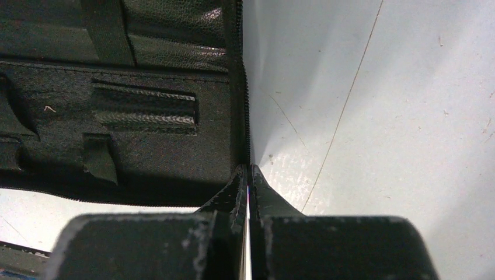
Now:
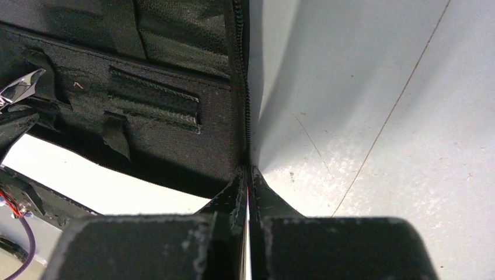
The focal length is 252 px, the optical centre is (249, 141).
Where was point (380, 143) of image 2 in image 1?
[348, 110]
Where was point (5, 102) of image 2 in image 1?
out of view
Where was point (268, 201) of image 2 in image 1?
on the gripper
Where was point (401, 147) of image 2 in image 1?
[365, 111]
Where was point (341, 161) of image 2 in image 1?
[315, 135]
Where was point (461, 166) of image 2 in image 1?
[412, 121]
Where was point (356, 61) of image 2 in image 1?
[322, 37]
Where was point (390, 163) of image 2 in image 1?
[357, 129]
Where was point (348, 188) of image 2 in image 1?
[324, 160]
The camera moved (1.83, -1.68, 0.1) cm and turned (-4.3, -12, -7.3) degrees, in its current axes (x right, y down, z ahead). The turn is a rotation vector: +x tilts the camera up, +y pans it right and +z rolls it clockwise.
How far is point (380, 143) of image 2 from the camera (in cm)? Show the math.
Same point in image 1: (348, 110)
Lens distortion: small
With the camera's turn undone = (348, 110) rotated by (4.3, 12, 7.3) degrees = (422, 104)
Disparity in x = 422 - 380 = 42 px
Pixels from centre = 422 - 249 = 173 px
Depth = (focal length * move right - pixels from centre * move ahead) / disparity = (252 * 1.83 - 173 * 0.1) / 42 = (461.16 - 17.3) / 42 = 443.86 / 42 = 10.6 cm
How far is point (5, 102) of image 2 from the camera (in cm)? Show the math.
Same point in image 1: out of view, so can't triangulate
Depth by eye ~ 16.8 cm
